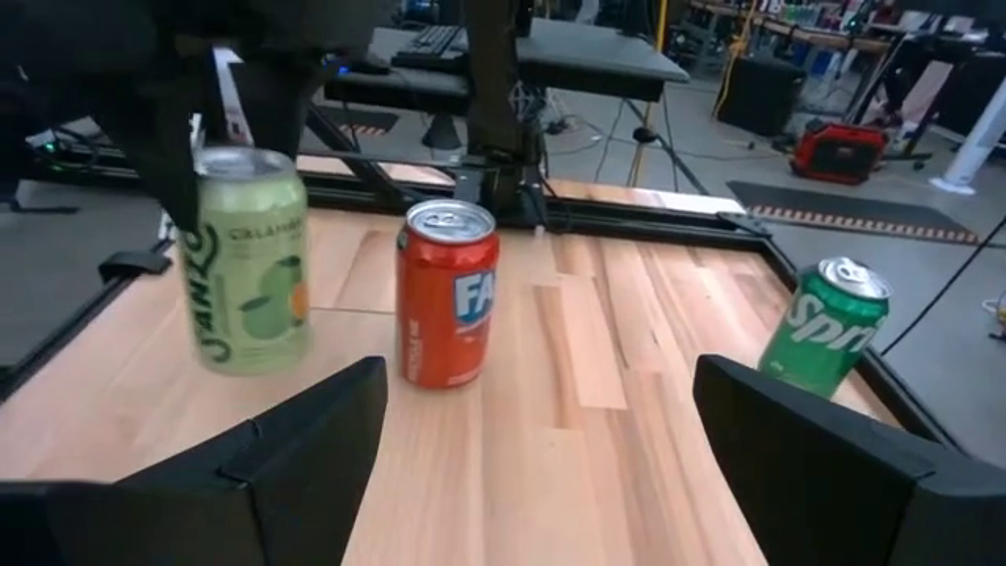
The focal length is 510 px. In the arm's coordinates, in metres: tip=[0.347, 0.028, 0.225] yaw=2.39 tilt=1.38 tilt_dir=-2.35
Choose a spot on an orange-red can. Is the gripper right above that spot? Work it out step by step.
Orange-red can: pixel (448, 241)
Where the gripper would land: below the image
Error right in the image ≈ -0.032 m
Error up in the image ≈ 0.182 m
Image right, in the arm's axes = (cos(yaw), sin(yaw)) = (cos(2.39), sin(2.39)) = (-0.731, 0.683)
Image up, in the arm's axes = (-sin(yaw), cos(yaw)) = (-0.683, -0.731)
Move = error right × image right + error up × image up = -0.032 × (-0.731, 0.683) + 0.182 × (-0.683, -0.731) = (-0.101, -0.155) m
New position = tip + move = (0.347, 0.028) + (-0.101, -0.155) = (0.246, -0.127) m
Length of the move = √((-0.101)² + (-0.155)²) = 0.185 m
Lined up (within 0.02 m)? 0.185 ≥ 0.02, so no
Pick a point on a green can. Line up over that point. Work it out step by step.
Green can: pixel (840, 307)
Where the gripper would land: below the image
Error right in the image ≈ 0.274 m
Error up in the image ≈ 0.246 m
Image right, in the arm's axes = (cos(yaw), sin(yaw)) = (cos(2.39), sin(2.39)) = (-0.731, 0.683)
Image up, in the arm's axes = (-sin(yaw), cos(yaw)) = (-0.683, -0.731)
Move = error right × image right + error up × image up = 0.274 × (-0.731, 0.683) + 0.246 × (-0.683, -0.731) = (-0.368, 0.007) m
New position = tip + move = (0.347, 0.028) + (-0.368, 0.007) = (-0.021, 0.035) m
Length of the move = √((-0.368)² + 0.007²) = 0.368 m
Lined up before the move (within 0.02 m)? 0.368 ≥ 0.02, so no
